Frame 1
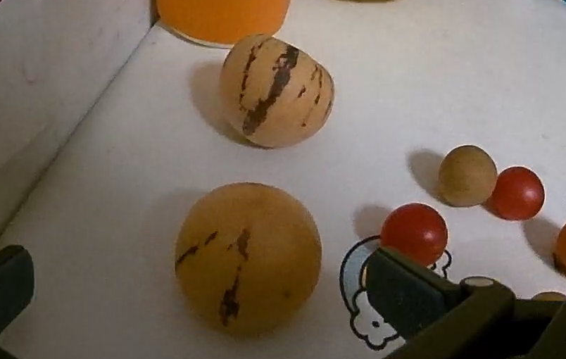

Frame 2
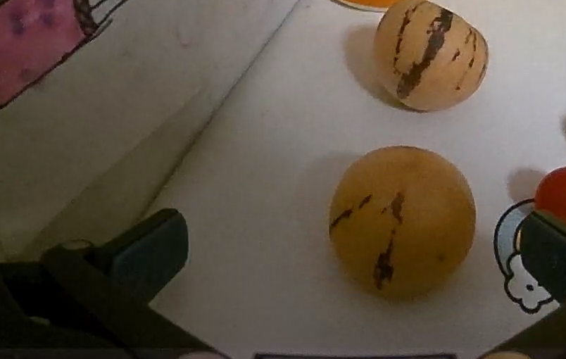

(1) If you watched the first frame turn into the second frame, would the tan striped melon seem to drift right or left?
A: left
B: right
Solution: B: right
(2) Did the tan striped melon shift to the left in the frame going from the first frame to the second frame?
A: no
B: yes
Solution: A: no
